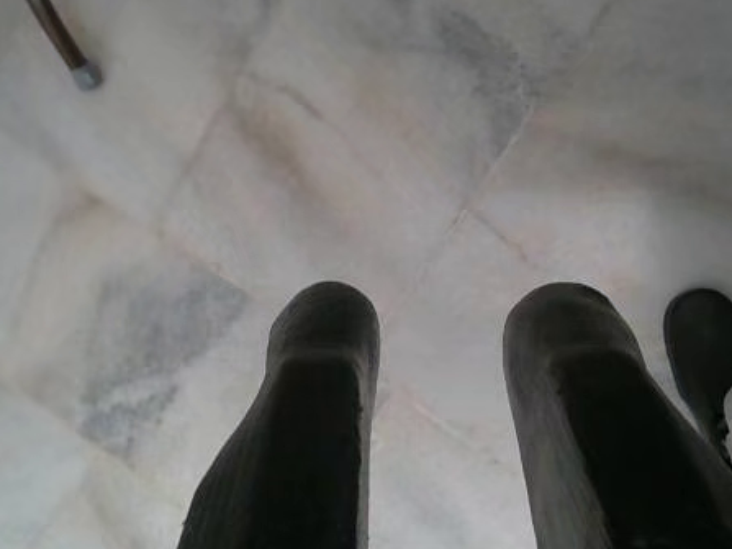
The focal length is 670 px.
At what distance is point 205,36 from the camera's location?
0.696 metres

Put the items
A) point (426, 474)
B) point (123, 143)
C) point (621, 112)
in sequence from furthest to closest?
point (123, 143)
point (426, 474)
point (621, 112)

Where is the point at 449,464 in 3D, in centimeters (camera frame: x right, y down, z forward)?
(8.0, 18.5, 64.8)

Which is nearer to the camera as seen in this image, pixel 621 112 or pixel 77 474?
pixel 621 112

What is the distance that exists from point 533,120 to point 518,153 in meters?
0.032

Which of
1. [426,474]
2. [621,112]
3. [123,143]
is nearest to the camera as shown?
[621,112]

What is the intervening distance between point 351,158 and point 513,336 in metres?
0.570

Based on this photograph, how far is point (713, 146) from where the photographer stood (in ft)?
1.888

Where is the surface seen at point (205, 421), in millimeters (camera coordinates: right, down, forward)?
(-168, 155, 709)

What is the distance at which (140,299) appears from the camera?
723 millimetres

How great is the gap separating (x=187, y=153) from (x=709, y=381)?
0.536 m

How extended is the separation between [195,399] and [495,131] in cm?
40.7

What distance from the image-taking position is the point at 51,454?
0.765m

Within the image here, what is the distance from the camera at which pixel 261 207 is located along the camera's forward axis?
2.234 ft

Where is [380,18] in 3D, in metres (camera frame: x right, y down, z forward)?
(0.014, -0.244, 0.650)

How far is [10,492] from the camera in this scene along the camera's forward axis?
78.3 cm

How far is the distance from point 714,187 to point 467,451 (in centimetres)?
32.9

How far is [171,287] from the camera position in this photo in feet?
2.335

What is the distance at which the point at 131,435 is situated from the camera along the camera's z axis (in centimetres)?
73.4

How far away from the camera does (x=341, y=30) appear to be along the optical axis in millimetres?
660

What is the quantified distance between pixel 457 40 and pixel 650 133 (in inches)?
7.72

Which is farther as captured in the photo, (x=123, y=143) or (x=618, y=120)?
(x=123, y=143)

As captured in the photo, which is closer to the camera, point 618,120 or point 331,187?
point 618,120
